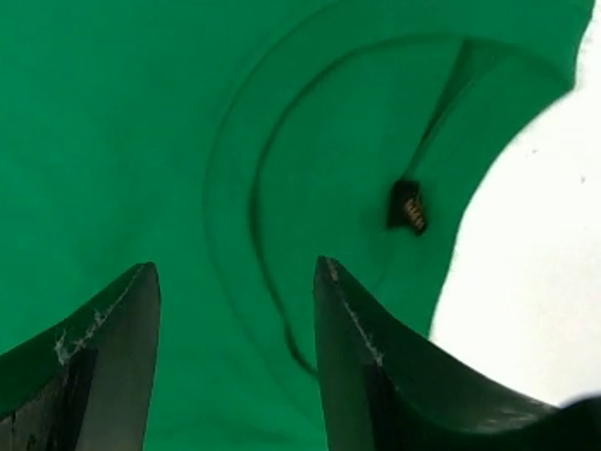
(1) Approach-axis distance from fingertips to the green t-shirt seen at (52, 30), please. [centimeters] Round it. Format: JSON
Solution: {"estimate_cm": 13}
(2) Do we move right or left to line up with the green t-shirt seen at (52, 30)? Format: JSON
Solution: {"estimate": "left"}
